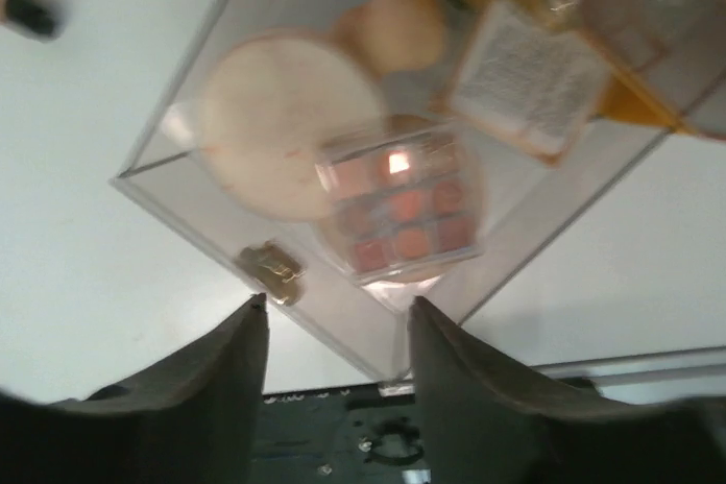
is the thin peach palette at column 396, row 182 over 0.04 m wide yep
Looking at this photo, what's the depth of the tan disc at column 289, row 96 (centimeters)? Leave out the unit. 18.2
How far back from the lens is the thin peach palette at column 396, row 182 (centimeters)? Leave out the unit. 20.4
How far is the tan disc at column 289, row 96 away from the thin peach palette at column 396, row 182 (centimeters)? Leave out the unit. 6.0
